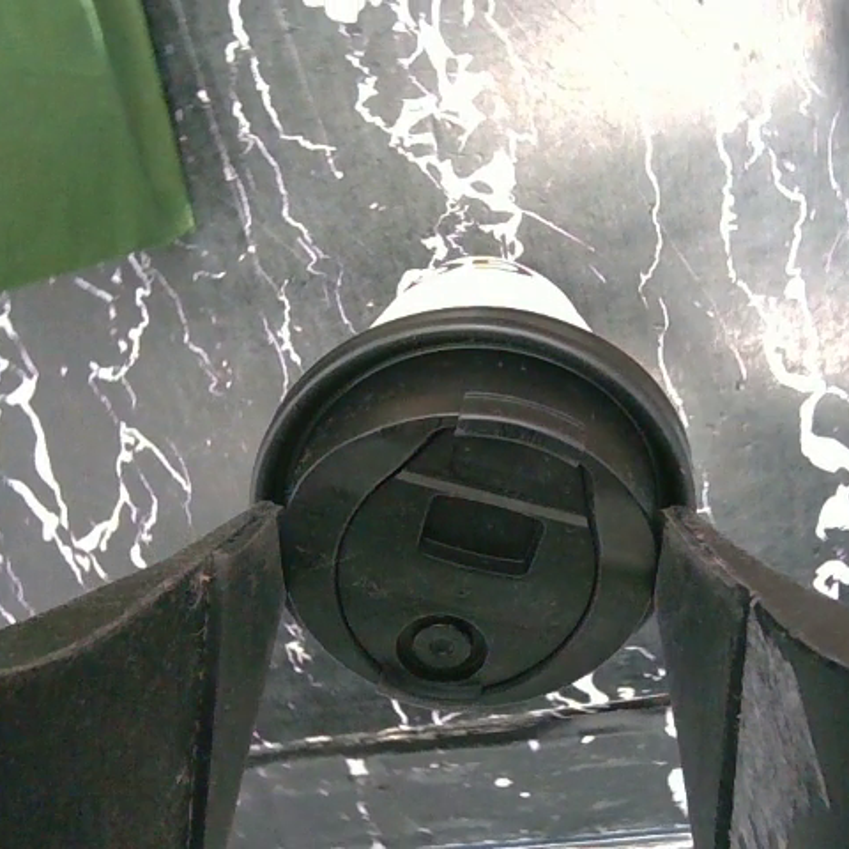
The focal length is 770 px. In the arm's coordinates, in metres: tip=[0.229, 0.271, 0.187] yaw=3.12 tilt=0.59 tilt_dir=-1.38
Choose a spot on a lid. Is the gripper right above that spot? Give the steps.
Lid: at (473, 464)
Spot straight below the gripper: (468, 523)
Offset right in the picture ≈ 0.004 m
Offset up in the picture ≈ 0.016 m
Picture right, in the arm's axes = (cos(yaw), sin(yaw)) = (cos(3.12), sin(3.12)) = (-1.000, 0.022)
Picture up, in the arm's axes = (-sin(yaw), cos(yaw)) = (-0.022, -1.000)
Move = offset right · picture right + offset up · picture up = 0.004 · (-1.000, 0.022) + 0.016 · (-0.022, -1.000) = (-0.004, -0.016) m
Target = tip + move = (0.229, 0.271) + (-0.004, -0.016) = (0.225, 0.255) m
Distance to move = √((-0.004)² + (-0.016)²) = 0.016 m
Lined up (within 0.02 m)? 0.016 < 0.02, so yes
